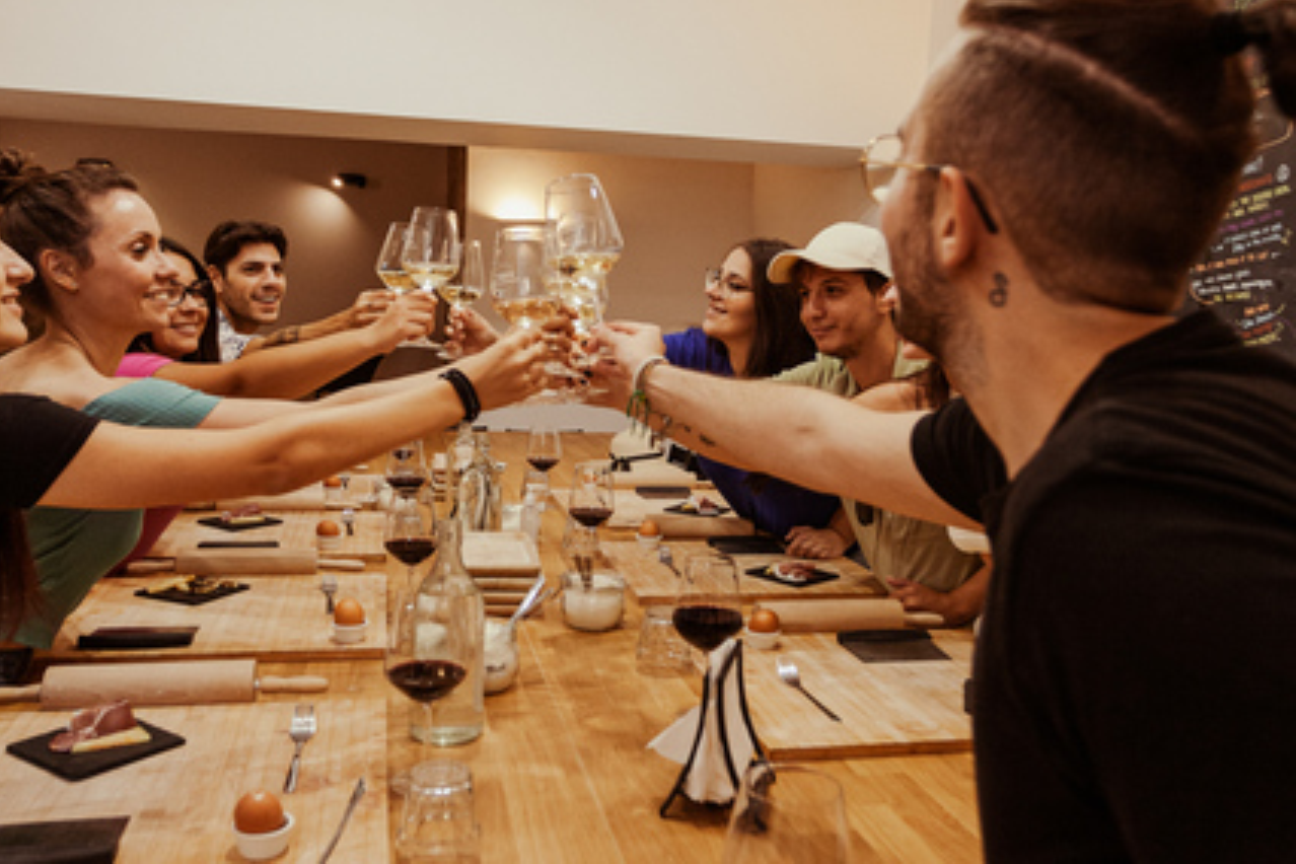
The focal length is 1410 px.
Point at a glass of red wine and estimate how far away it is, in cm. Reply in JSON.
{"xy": [424, 655], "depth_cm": 157.5}
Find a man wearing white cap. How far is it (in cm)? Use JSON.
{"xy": [847, 372], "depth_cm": 282.1}
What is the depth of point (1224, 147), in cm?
105.7
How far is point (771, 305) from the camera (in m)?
3.221
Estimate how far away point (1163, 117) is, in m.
1.045
